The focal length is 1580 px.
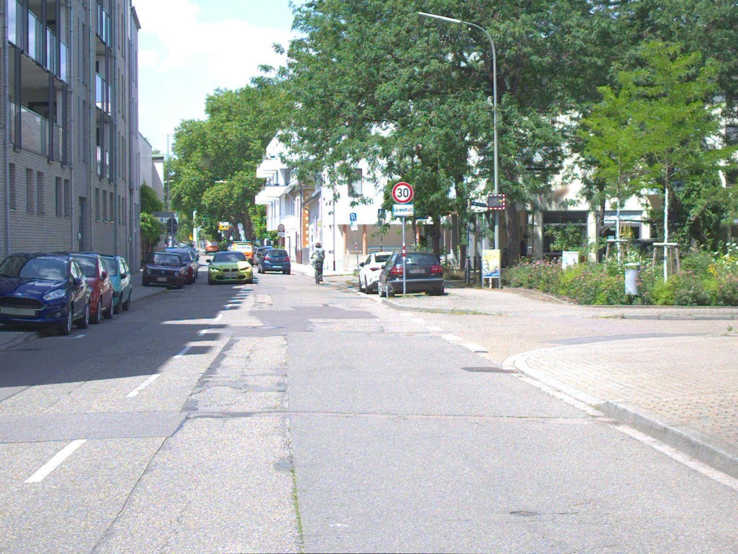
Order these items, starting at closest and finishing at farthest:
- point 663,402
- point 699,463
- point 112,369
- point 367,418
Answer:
point 699,463, point 367,418, point 663,402, point 112,369

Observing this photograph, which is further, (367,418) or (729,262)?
(729,262)

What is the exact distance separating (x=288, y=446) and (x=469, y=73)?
52.8 metres

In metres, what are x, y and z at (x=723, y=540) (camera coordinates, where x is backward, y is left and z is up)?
(-8.51, -1.90, -1.40)

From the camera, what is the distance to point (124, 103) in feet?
225

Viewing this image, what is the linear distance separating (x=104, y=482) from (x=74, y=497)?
1.91 ft

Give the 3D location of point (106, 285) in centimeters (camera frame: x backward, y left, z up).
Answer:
(-3375, 563, -18)

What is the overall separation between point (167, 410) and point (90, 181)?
41.5 metres

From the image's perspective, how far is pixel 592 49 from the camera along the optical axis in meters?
52.5

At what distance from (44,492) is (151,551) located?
2209 millimetres

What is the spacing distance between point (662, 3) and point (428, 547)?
5110 centimetres

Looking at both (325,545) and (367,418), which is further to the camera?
(367,418)

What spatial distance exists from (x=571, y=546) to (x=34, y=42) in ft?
124

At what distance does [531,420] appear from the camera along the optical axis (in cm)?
1443

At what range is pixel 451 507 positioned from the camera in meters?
9.44

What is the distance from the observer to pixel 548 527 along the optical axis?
8.84 m

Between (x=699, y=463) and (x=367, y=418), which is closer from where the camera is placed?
(x=699, y=463)

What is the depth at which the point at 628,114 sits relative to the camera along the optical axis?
1778 inches

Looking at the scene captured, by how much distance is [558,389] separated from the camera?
17.7 metres

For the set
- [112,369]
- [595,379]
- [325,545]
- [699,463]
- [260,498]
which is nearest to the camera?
[325,545]

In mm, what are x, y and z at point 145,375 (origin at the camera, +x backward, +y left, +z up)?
(-19421, 2758, -1198)

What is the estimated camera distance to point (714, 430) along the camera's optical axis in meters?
12.6

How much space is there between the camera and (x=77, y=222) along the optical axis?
2066 inches
